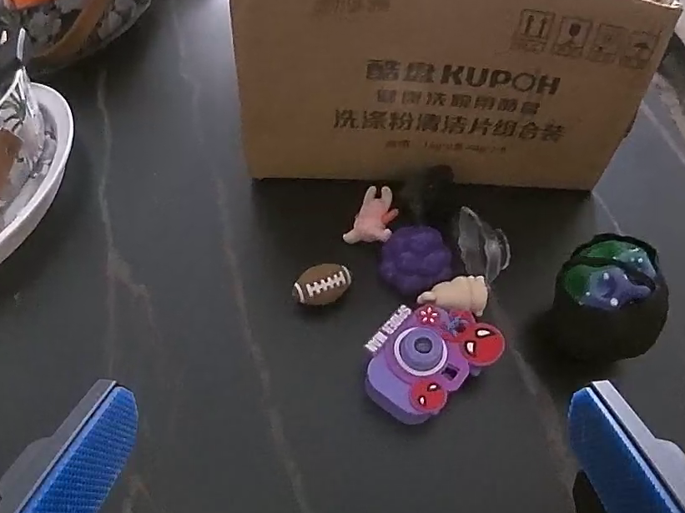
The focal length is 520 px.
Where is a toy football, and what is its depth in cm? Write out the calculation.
Location: (323, 284)
Edge pixels: (294, 285), (350, 285)
Apparent size = 350 - 294 = 56 px
True size ≈ 2.9 cm
Distance from the camera = focal length · true size / apparent size = 520 · 2.9 / 56 = 26.9 cm
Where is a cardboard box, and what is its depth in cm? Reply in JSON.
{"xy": [406, 27], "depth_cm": 23.2}
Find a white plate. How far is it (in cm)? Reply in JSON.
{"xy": [31, 204], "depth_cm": 28.0}
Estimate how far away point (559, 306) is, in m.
0.246
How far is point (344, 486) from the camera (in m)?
0.215
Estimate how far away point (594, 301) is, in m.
0.222
